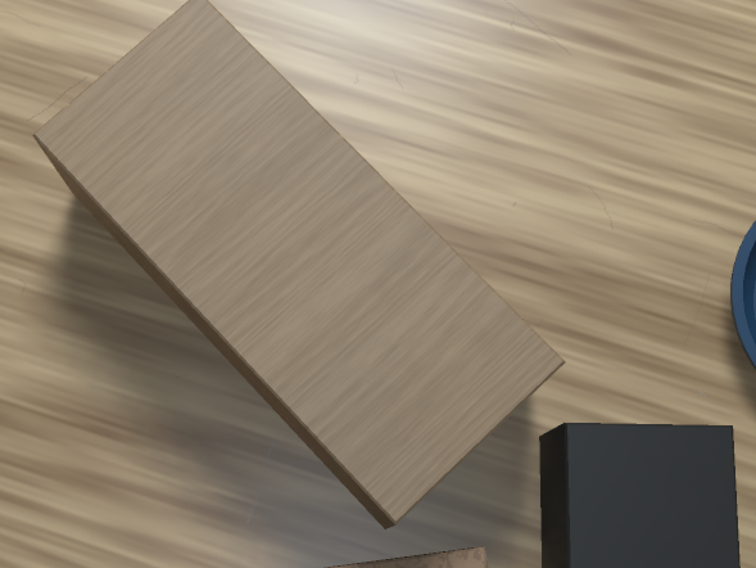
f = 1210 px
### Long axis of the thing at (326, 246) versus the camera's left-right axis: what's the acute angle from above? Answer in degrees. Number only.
46

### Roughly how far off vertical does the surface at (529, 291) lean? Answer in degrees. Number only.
90

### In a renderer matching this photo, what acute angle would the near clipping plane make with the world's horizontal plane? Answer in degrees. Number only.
13

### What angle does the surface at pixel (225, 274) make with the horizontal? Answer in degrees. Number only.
0

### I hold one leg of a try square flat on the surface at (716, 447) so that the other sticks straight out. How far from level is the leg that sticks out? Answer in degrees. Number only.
90

